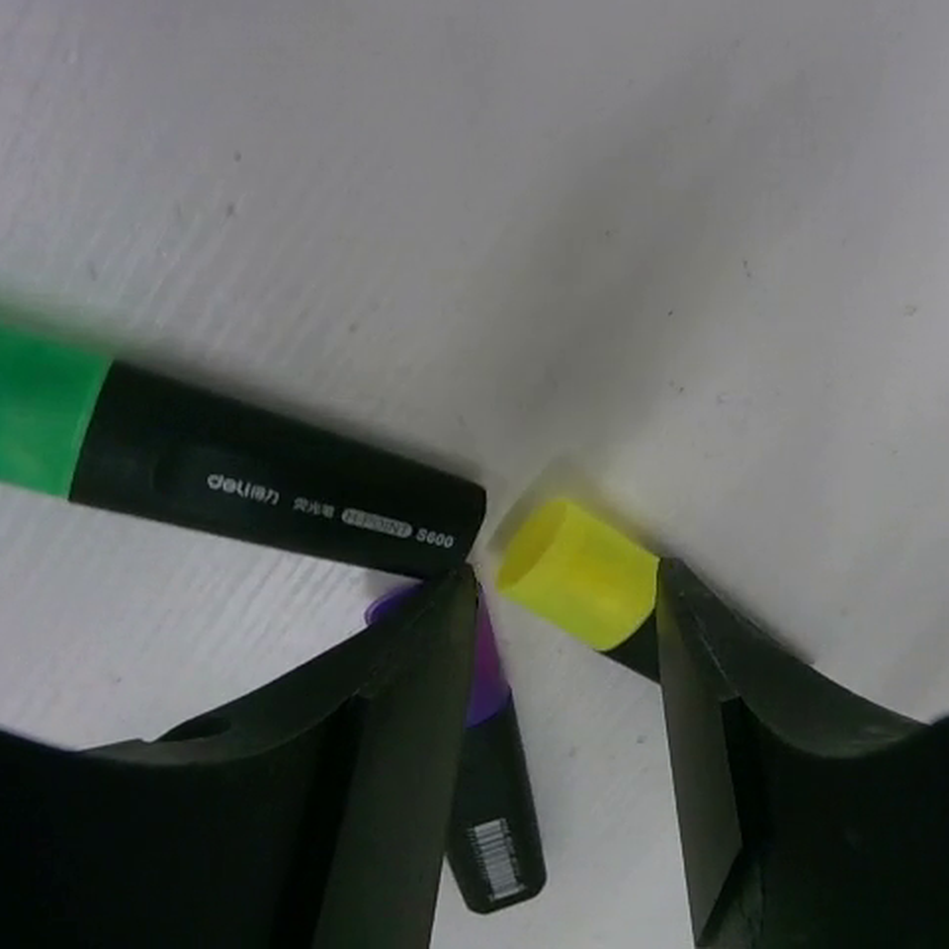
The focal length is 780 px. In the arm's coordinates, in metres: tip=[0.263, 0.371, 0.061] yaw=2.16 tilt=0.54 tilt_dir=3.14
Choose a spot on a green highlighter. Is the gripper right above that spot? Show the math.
Green highlighter: pixel (64, 420)
Where the gripper would land: (527, 514)
Offset right in the picture ≈ -0.079 m
Offset up in the picture ≈ 0.036 m
Picture right, in the arm's axes = (cos(yaw), sin(yaw)) = (cos(2.16), sin(2.16)) = (-0.556, 0.831)
Picture up, in the arm's axes = (-sin(yaw), cos(yaw)) = (-0.831, -0.556)
Move = offset right · picture right + offset up · picture up = -0.079 · (-0.556, 0.831) + 0.036 · (-0.831, -0.556) = (0.014, -0.086) m
Target = tip + move = (0.263, 0.371) + (0.014, -0.086) = (0.277, 0.285) m
Length of the move = √(0.014² + (-0.086)²) = 0.087 m
Lined up (within 0.02 m)? 0.087 ≥ 0.02, so no
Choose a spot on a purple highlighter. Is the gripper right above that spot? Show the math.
Purple highlighter: pixel (495, 851)
Where the gripper would land: (527, 514)
Offset right in the picture ≈ -0.015 m
Offset up in the picture ≈ -0.091 m
Picture right, in the arm's axes = (cos(yaw), sin(yaw)) = (cos(2.16), sin(2.16)) = (-0.556, 0.831)
Picture up, in the arm's axes = (-sin(yaw), cos(yaw)) = (-0.831, -0.556)
Move = offset right · picture right + offset up · picture up = -0.015 · (-0.556, 0.831) + (-0.091) · (-0.831, -0.556) = (0.084, 0.038) m
Target = tip + move = (0.263, 0.371) + (0.084, 0.038) = (0.347, 0.409) m
Length of the move = √(0.084² + 0.038²) = 0.092 m
Lined up (within 0.02 m)? 0.092 ≥ 0.02, so no
